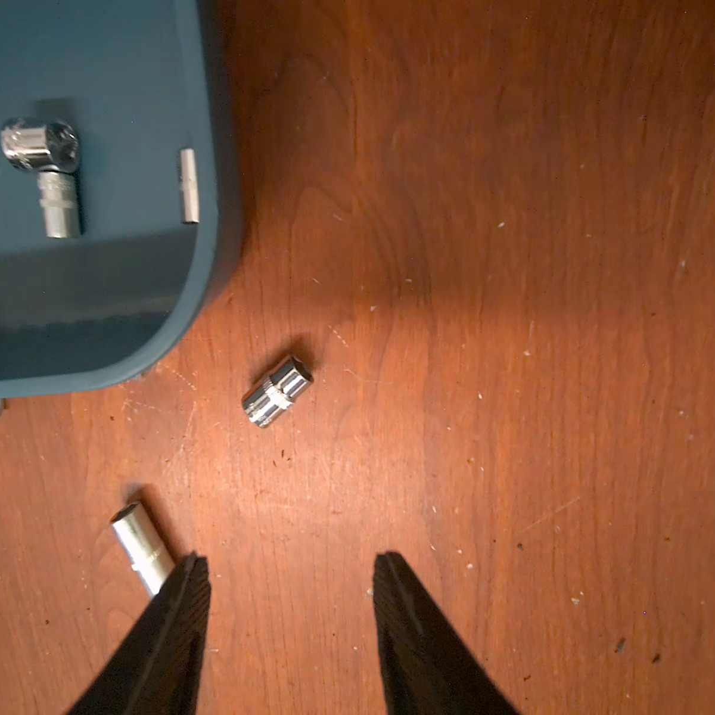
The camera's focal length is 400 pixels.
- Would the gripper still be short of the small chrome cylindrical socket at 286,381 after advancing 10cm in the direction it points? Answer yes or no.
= no
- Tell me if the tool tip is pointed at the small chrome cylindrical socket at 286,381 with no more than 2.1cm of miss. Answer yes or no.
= yes
